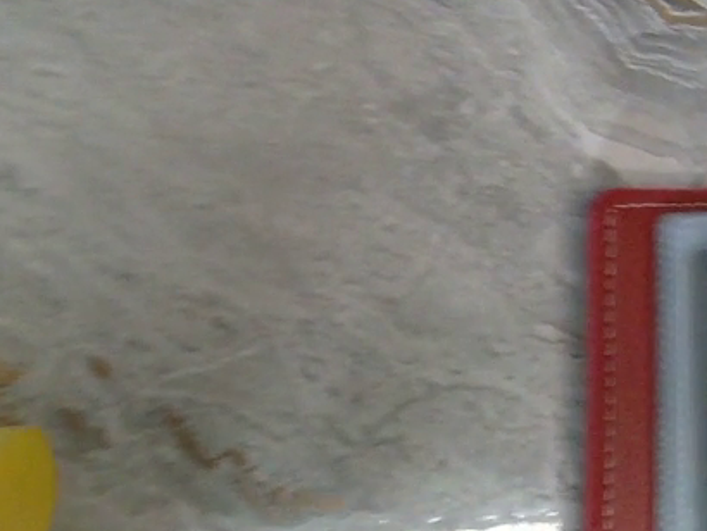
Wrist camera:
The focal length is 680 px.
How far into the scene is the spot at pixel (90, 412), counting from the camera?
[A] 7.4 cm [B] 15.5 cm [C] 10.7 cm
C
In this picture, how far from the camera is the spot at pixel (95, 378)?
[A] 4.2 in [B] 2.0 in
A
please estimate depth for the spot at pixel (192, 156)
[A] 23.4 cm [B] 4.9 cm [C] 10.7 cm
C
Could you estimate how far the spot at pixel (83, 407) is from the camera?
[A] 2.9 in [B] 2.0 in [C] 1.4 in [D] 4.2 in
D
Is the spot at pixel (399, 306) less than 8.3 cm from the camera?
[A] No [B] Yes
A
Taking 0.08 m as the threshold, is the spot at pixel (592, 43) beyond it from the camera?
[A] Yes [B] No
A
